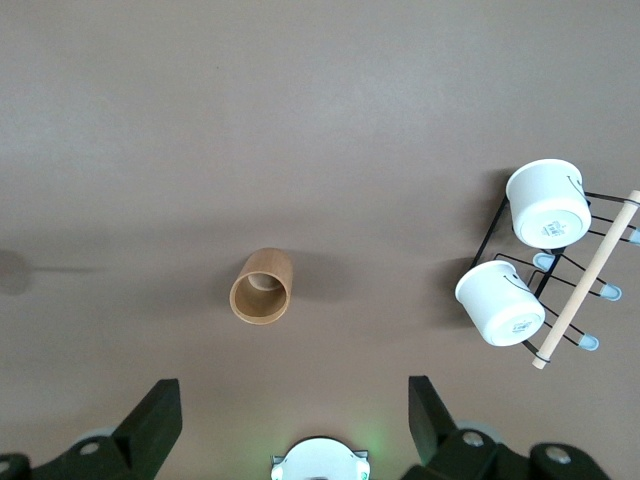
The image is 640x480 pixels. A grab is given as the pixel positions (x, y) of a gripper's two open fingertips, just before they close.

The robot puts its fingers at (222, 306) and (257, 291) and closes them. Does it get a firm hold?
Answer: Yes

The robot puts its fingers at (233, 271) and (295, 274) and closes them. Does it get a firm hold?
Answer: Yes

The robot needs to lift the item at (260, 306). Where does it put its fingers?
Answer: [[240, 266], [294, 286]]

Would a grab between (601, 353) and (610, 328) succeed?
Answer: No

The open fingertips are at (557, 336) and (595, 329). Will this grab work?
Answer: Yes

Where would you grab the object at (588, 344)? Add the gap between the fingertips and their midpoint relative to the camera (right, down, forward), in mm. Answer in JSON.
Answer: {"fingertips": [[572, 346], [581, 321]], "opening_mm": 39, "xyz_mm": [365, 132, 549]}

